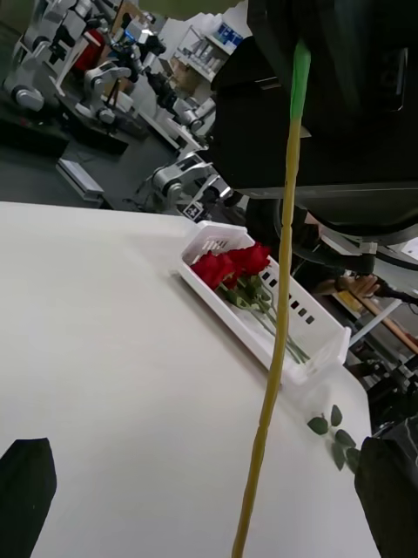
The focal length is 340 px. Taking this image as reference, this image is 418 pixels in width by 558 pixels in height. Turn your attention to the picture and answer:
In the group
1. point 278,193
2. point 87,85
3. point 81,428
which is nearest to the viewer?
point 278,193

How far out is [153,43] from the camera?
3.229m

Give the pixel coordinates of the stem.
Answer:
[277, 349]

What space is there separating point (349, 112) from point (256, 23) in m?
0.046

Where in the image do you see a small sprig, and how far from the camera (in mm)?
(334,434), 614 mm

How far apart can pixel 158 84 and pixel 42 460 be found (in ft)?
6.850

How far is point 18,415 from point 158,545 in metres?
0.159

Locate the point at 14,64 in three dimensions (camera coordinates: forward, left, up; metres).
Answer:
(2.278, 1.300, 1.447)

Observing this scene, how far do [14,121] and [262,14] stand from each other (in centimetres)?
270.2

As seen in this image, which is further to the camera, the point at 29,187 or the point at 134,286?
the point at 29,187

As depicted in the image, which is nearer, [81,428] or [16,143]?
[81,428]

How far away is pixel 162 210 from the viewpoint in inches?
88.23

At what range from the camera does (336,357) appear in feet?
1.975

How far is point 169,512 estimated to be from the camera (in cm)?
30.7

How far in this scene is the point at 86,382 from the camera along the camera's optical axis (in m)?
0.356

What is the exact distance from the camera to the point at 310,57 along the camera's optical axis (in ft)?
0.297

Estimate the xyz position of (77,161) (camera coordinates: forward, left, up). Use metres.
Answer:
(2.960, 1.125, 1.024)

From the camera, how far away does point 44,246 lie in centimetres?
48.5

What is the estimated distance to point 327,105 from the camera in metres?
0.108
